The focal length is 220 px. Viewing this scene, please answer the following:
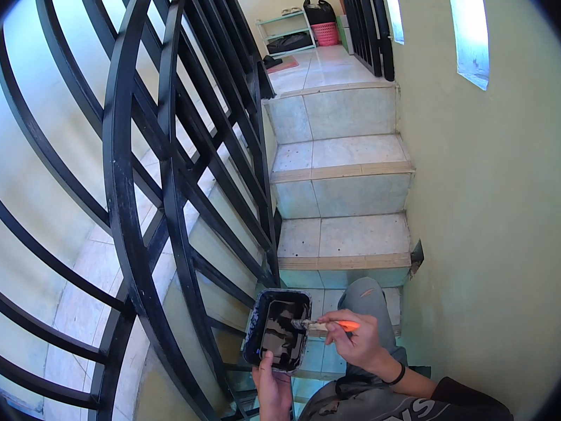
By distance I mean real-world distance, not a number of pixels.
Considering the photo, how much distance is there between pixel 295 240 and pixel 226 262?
47.6 cm

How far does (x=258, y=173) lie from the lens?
732mm

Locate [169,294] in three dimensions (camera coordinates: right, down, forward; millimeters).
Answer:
(-224, 171, 371)

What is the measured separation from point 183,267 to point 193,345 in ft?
0.705

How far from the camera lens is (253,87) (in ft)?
2.274

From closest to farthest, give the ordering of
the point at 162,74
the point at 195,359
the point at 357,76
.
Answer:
the point at 162,74, the point at 195,359, the point at 357,76

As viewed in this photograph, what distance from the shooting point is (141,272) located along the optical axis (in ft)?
0.888

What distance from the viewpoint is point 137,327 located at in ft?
1.023

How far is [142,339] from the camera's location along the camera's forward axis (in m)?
0.302

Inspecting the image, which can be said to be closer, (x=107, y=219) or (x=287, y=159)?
(x=107, y=219)

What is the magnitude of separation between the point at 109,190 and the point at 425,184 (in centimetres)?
83.7

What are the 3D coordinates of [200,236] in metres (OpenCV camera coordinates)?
(-0.190, 0.063, 0.486)

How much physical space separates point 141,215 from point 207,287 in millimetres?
311

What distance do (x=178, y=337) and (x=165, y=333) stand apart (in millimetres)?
96

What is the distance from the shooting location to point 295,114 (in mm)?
900

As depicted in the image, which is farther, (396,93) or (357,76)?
(357,76)

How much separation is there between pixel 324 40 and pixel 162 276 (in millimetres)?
2425

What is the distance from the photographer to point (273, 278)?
78.3 cm

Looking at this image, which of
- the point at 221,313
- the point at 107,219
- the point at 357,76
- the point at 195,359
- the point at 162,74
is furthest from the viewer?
the point at 357,76

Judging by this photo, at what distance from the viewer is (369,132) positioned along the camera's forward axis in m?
0.904

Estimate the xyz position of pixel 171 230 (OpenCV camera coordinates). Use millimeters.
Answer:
(-207, 38, 373)

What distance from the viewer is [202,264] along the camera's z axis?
422 mm

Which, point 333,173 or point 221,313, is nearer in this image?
point 221,313
